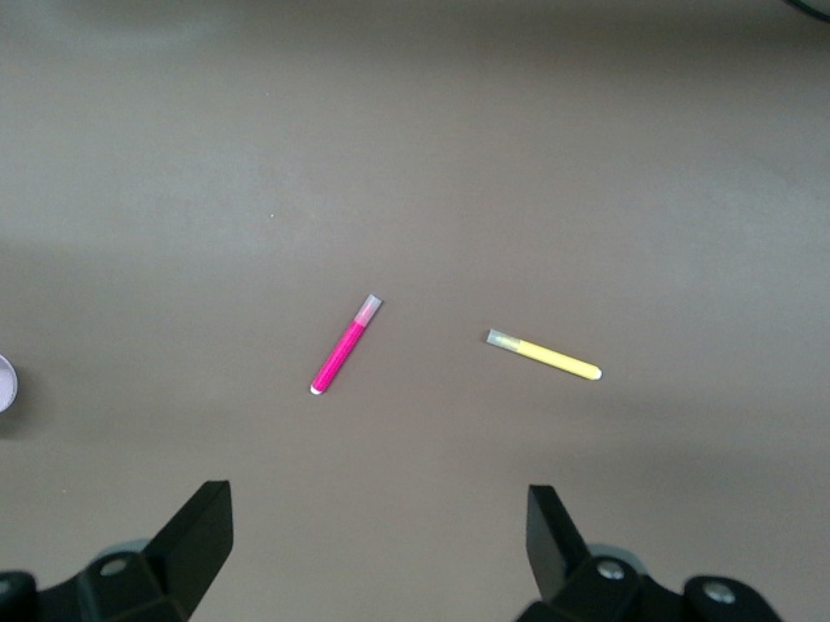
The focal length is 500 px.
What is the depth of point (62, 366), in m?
0.605
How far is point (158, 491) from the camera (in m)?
0.608
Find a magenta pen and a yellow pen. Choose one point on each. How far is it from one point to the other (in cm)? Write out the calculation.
Magenta pen: at (358, 324), depth ~ 57.2 cm
Yellow pen: at (520, 346), depth ~ 56.7 cm
Offset in the image plane ~ 18.5 cm
Depth offset = 57.2 - 56.7 = 0.5 cm
Distance = sqrt(offset in the image plane**2 + depth offset**2) = sqrt(18.5**2 + 0.5**2) = 18.5 cm
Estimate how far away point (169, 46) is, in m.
0.574
